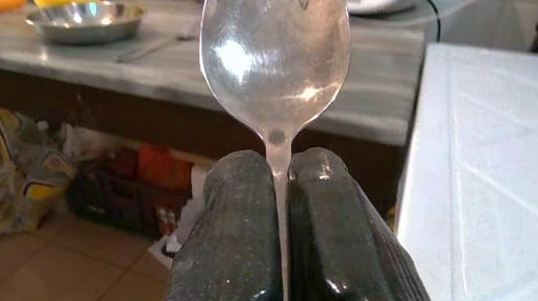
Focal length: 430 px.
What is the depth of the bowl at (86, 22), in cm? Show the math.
Physical size ≈ 14.3 cm
Edges: (26, 22), (139, 22)
Size in the image = 139 - 26 = 113 px
Distance = focal length · physical size / size in the image = 430 · 14.3 / 113 = 54.4 cm
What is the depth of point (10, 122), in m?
1.191
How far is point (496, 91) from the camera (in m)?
0.466
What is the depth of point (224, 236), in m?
0.064
